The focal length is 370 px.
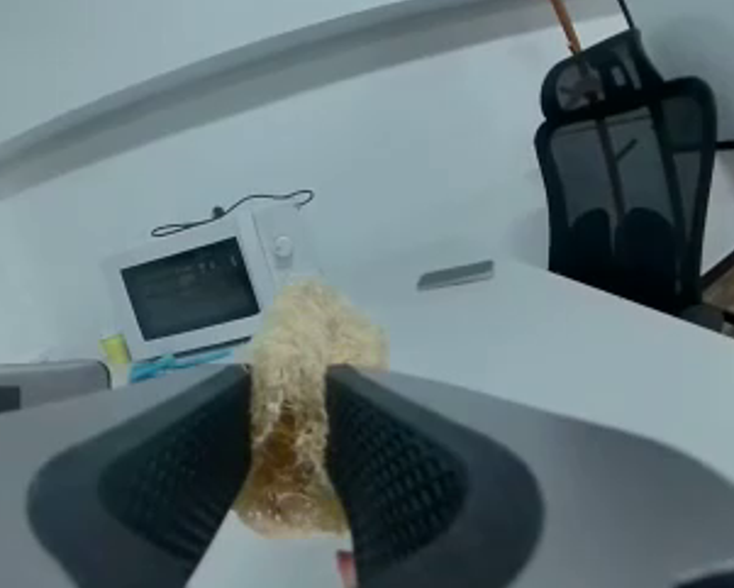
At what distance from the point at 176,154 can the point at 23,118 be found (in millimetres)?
564

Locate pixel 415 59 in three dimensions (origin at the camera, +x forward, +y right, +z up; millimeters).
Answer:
(1068, 195, 761)

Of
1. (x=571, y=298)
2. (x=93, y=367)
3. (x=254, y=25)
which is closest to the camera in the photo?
(x=93, y=367)

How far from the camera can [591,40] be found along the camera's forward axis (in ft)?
3.835

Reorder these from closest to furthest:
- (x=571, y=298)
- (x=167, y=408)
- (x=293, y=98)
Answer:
(x=167, y=408)
(x=571, y=298)
(x=293, y=98)

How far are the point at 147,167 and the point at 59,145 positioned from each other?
0.376 m

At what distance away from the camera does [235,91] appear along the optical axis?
996 mm

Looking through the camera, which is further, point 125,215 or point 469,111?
point 469,111

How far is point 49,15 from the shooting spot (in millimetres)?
674

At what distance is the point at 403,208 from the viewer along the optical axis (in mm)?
1193

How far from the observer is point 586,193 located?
91.9 cm

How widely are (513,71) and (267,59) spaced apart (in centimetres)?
87.7

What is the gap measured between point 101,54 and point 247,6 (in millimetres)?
500

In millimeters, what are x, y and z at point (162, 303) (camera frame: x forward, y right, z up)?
(688, -413, -38)

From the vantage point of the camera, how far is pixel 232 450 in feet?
0.338

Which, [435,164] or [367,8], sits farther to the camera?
[435,164]

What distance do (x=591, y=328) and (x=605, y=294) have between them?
9.2cm

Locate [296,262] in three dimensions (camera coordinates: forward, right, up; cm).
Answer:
(69.5, -13.3, 5.8)

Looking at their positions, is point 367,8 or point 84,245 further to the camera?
point 84,245

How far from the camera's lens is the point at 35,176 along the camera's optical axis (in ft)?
3.086

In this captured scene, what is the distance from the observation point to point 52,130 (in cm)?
85.4

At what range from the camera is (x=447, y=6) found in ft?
3.288

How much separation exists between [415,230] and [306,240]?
1.930ft
